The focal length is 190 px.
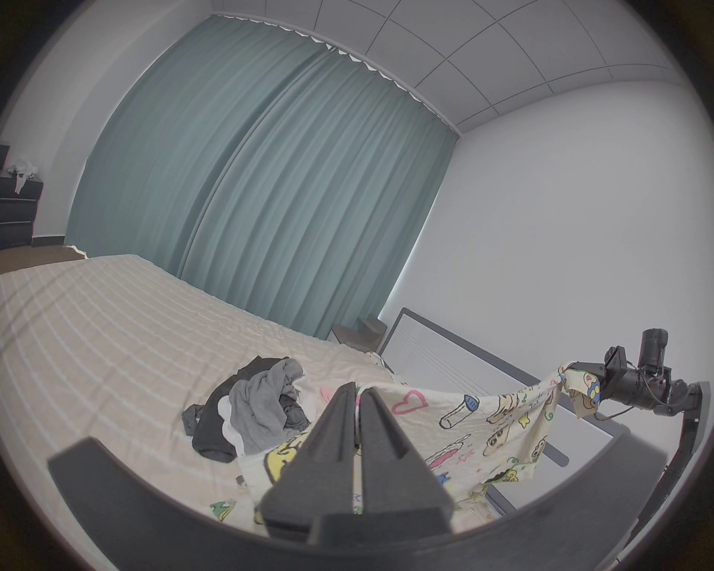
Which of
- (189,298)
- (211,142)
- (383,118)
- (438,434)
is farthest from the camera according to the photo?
(383,118)

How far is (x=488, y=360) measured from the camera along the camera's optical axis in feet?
2.35

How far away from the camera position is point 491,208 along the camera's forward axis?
106.5cm

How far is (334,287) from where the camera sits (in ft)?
5.23

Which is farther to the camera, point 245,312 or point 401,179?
point 401,179

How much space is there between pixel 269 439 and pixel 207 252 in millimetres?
1366

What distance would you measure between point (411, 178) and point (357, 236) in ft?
2.57

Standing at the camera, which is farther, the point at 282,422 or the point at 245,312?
the point at 245,312

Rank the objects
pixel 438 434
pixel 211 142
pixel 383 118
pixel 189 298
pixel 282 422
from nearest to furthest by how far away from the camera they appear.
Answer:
pixel 438 434 < pixel 282 422 < pixel 189 298 < pixel 211 142 < pixel 383 118

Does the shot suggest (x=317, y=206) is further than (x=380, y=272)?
No

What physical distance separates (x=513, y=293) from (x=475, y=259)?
0.36 meters

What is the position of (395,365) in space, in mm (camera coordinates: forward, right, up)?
(1249, 273, -551)

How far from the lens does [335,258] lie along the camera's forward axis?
1546mm

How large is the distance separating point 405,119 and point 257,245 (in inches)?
71.37

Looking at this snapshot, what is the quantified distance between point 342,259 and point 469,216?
1034 mm

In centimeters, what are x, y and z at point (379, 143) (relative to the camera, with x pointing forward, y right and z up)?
(146.9, 20.6, 125.7)

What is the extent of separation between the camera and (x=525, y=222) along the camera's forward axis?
2.645 feet

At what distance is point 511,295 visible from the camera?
0.76 m

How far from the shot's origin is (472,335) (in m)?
0.88

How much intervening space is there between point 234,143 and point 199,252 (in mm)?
861

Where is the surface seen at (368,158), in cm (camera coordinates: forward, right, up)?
(146.7, 10.9, 108.0)

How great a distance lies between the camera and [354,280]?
66.55 inches

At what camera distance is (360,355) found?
4.242 feet
